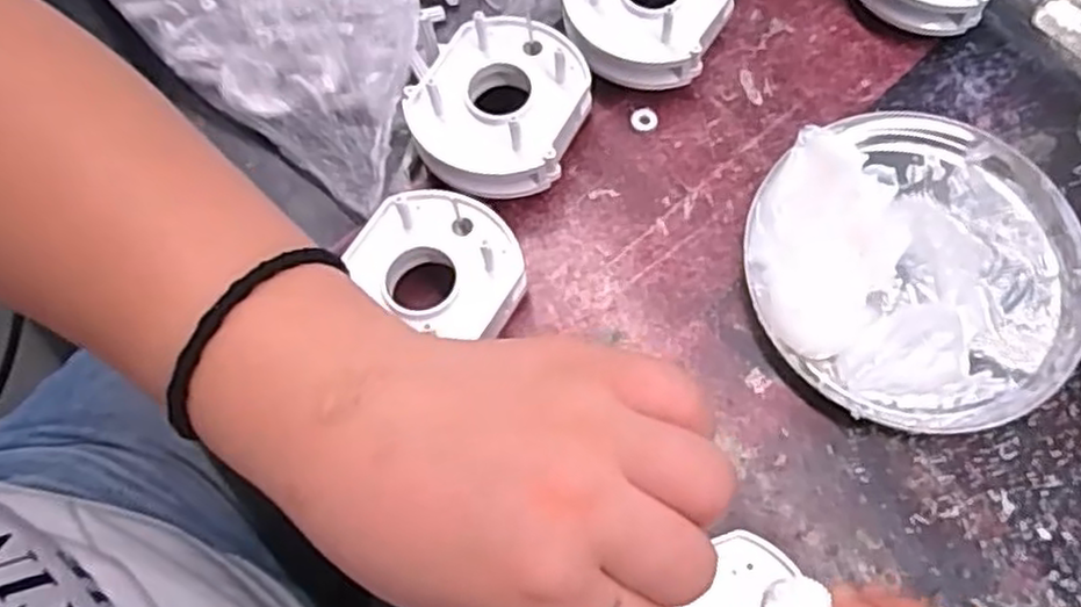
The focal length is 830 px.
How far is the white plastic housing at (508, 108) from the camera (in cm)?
32.7
